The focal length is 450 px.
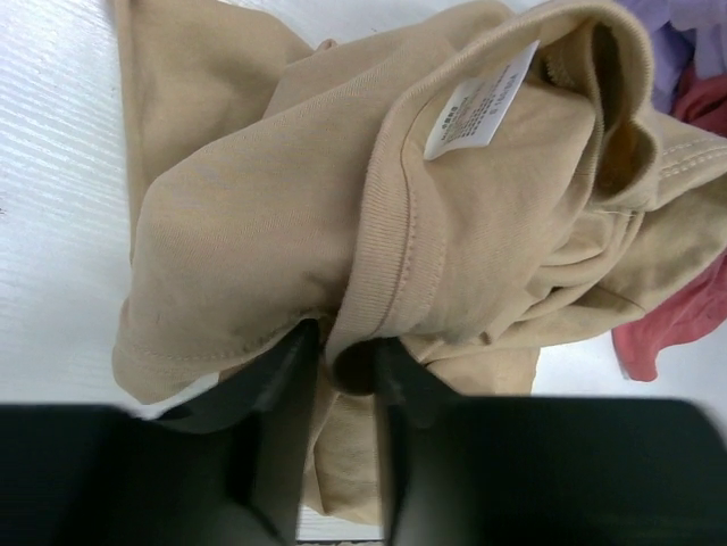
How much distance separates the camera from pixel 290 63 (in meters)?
0.17

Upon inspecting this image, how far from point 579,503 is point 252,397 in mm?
64

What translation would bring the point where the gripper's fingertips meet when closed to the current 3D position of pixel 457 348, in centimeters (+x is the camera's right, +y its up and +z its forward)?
(4.7, -1.2, 3.7)

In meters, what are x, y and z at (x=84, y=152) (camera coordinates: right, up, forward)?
(-0.101, 0.047, 0.162)

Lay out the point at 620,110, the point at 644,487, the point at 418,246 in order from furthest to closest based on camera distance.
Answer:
the point at 620,110, the point at 418,246, the point at 644,487

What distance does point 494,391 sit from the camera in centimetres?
21.8

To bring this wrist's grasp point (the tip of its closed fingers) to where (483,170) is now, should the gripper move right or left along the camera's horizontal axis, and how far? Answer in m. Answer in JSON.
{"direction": "right", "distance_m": 0.039}

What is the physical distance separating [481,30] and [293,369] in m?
0.12

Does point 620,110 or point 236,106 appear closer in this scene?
point 620,110

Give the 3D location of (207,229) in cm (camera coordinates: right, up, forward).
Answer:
(-4.0, 1.3, 11.6)

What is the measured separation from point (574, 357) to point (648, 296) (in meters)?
0.16

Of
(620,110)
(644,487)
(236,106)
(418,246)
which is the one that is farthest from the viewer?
(236,106)

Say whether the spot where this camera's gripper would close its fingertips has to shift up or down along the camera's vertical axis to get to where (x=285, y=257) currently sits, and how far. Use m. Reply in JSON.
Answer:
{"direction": "up", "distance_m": 0.023}

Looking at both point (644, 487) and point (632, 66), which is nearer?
point (644, 487)

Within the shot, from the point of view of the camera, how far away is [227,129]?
0.17 meters

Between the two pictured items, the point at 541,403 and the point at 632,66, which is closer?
the point at 541,403

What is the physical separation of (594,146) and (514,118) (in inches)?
1.16

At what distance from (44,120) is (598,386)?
38.7cm

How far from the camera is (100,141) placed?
0.535ft

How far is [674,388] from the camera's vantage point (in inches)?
16.15

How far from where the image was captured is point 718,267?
1.066 ft

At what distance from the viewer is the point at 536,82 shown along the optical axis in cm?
13.2

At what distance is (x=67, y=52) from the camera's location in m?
0.15

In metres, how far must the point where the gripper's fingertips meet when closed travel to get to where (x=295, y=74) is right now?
0.09

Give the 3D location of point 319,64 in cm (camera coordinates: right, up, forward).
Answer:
(-1.3, 7.3, 14.9)

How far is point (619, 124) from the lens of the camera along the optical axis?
0.447ft

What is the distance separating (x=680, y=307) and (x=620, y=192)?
249 mm
